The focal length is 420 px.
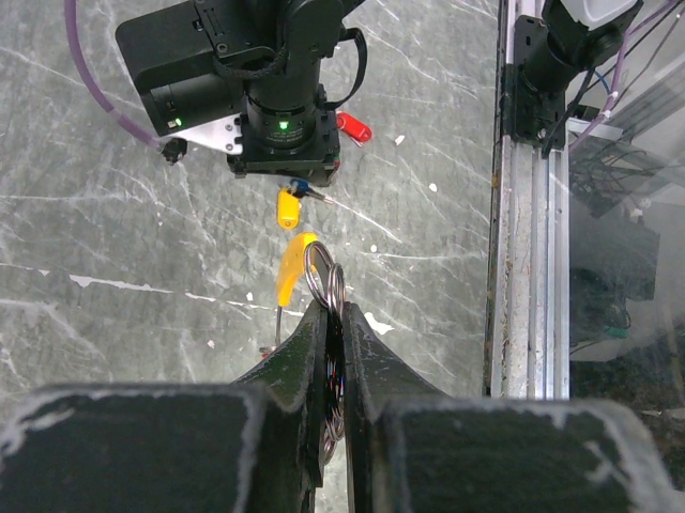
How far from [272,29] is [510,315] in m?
0.377

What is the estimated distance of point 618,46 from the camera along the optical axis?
0.437 m

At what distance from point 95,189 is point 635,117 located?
108.8 cm

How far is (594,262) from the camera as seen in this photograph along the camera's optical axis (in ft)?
1.638

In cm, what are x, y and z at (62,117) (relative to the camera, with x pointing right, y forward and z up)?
(-30.5, 45.4, 15.6)

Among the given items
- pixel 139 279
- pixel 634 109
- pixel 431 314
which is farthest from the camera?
pixel 634 109

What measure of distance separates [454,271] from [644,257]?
0.829 feet

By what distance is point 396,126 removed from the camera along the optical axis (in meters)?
0.510

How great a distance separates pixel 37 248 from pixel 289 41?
1.149 feet

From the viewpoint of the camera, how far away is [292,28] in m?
0.217

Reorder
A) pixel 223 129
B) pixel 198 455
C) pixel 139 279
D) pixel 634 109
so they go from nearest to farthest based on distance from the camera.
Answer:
1. pixel 198 455
2. pixel 223 129
3. pixel 139 279
4. pixel 634 109

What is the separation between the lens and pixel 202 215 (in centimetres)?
44.6

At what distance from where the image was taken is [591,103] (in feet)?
1.930

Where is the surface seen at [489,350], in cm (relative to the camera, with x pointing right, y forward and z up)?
(16.0, 45.2, -9.8)

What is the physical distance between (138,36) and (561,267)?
18.60 inches

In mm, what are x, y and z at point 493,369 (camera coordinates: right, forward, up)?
(163, 446, -118)

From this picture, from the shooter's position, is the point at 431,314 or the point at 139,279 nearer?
the point at 139,279

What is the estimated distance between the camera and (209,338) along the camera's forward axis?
41.4 centimetres

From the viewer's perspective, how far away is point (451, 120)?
52.3 centimetres

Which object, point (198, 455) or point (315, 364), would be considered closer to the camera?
point (198, 455)

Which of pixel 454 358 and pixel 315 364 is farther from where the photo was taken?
pixel 454 358

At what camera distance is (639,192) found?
0.547m

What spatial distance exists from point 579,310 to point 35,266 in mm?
583
